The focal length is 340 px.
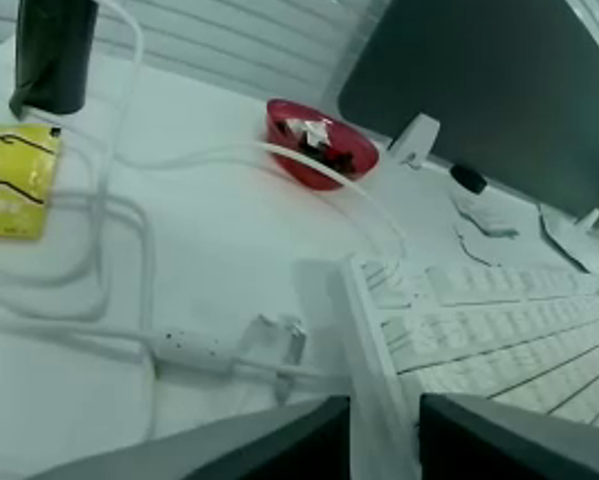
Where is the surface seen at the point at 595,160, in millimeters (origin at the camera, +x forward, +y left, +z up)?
(438, -508, 144)

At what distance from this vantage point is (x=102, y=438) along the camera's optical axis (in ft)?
0.317

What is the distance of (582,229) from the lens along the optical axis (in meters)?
0.549

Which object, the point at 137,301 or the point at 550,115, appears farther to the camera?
the point at 550,115

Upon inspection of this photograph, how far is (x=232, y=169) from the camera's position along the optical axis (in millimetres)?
228

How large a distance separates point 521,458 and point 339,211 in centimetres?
20.1

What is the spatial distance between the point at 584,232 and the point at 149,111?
0.762m

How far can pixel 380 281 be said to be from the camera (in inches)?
5.16

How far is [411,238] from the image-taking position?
0.253 meters

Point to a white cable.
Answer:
(7, 326)

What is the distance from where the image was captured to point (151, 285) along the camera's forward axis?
143mm

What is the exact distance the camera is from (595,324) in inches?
7.42

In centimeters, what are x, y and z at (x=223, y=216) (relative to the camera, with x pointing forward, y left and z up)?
(19.2, 4.2, 1.3)

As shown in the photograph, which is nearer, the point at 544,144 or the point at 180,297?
the point at 180,297

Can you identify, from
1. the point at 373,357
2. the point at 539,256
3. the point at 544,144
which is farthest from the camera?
the point at 544,144

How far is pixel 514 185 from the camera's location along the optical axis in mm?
456

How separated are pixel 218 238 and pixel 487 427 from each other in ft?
0.483

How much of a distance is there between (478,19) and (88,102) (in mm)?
341
